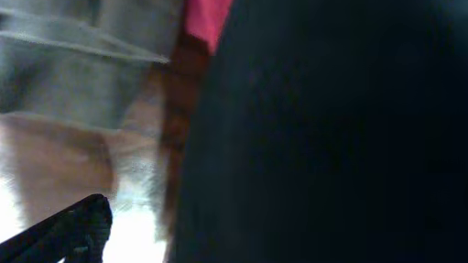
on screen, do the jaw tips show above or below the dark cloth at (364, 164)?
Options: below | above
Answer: below
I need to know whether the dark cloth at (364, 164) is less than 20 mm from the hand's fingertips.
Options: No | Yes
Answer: No
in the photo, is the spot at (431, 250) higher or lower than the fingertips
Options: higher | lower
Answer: lower
